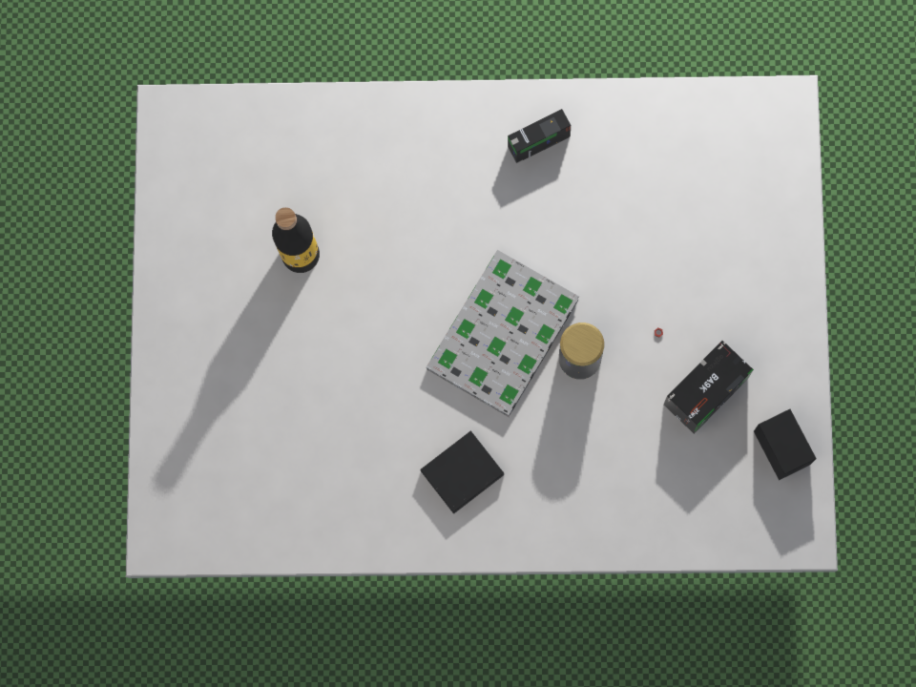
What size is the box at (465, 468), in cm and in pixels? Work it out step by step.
Real size ~ 9.9 cm
Edge pixels: (436, 492), (487, 452)
Size in the image = sqrt((487 - 436)**2 + (492 - 452)**2) = 65 px
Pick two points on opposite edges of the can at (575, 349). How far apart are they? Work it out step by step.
Real size ~ 6.5 cm
Edge pixels: (559, 347), (602, 354)
Size in the image = sqrt((602 - 559)**2 + (354 - 347)**2) = 44 px
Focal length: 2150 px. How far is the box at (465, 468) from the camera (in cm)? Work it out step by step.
Distance = focal length * real size / size in the image = 2150 * 9.9 / 65 = 327.5 cm
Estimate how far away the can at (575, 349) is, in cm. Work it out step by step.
Distance = focal length * real size / size in the image = 2150 * 6.5 / 44 = 317.6 cm
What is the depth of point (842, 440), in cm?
412.3
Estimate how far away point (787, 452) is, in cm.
321.6
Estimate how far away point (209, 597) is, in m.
4.09
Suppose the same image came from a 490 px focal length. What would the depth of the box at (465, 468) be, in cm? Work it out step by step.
Distance = focal length * real size / size in the image = 490 * 9.9 / 65 = 74.6 cm
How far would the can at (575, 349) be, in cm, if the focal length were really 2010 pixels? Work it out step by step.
Distance = focal length * real size / size in the image = 2010 * 6.5 / 44 = 296.9 cm
